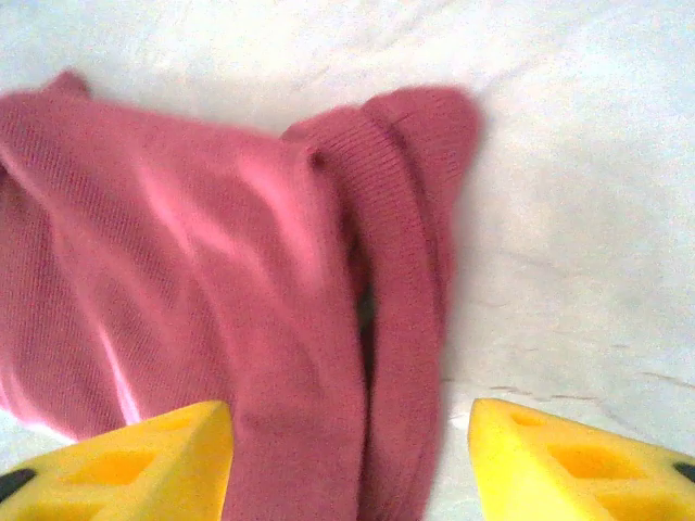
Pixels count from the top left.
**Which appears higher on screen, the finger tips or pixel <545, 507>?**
In the image, the finger tips appear higher than pixel <545, 507>.

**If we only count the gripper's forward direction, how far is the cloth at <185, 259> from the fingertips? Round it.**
Close to 7 cm.

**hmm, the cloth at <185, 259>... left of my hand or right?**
Easy: left.

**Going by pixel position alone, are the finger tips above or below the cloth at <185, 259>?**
In the picture, the finger tips are below the cloth at <185, 259>.

